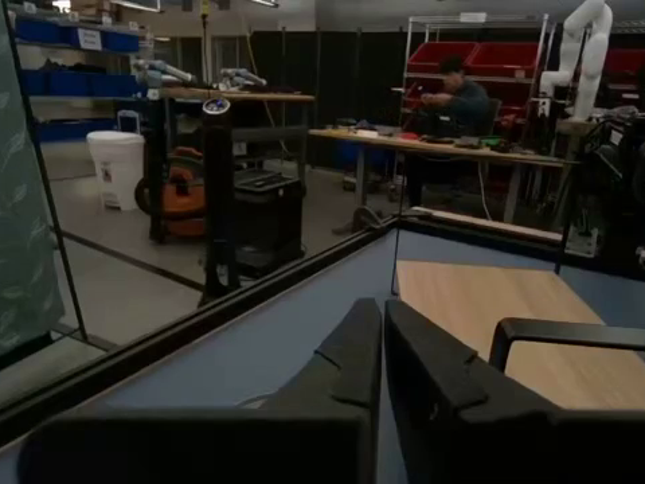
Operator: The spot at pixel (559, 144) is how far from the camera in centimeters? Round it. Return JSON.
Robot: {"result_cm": 274}
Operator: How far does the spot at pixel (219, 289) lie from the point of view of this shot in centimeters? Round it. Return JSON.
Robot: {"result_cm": 243}
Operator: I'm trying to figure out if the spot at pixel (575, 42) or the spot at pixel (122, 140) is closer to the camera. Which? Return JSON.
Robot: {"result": "spot at pixel (575, 42)"}
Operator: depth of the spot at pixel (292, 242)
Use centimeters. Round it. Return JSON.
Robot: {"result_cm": 298}
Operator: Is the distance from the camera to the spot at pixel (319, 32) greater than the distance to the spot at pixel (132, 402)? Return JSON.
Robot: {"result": true}
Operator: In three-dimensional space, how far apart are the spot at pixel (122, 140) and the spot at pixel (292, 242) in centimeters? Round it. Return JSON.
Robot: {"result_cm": 176}
